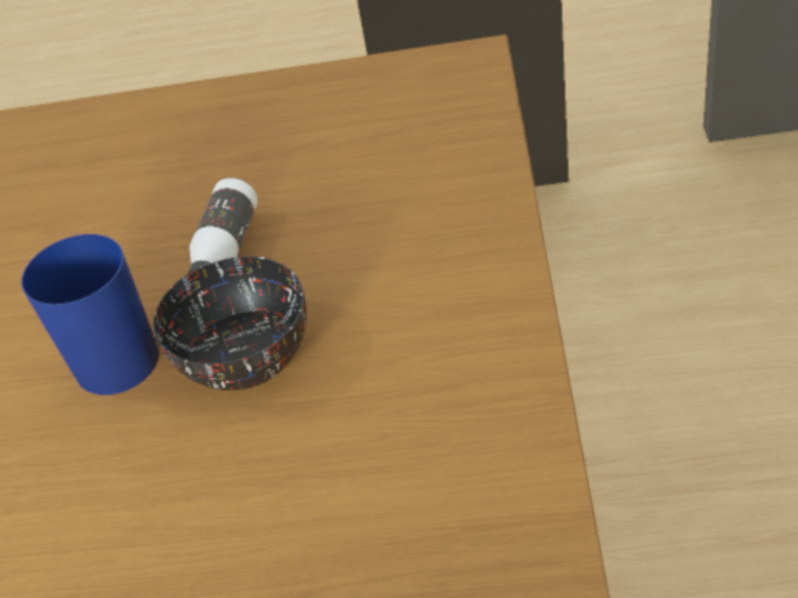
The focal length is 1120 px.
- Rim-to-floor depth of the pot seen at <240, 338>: 5.4 centimetres
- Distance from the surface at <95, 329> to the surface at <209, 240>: 17.5 centimetres
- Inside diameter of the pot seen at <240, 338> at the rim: 13.7 centimetres
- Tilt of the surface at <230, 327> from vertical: 90°
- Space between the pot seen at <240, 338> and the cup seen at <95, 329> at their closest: 1.0 centimetres
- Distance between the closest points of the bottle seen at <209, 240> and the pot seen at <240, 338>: 1.6 centimetres
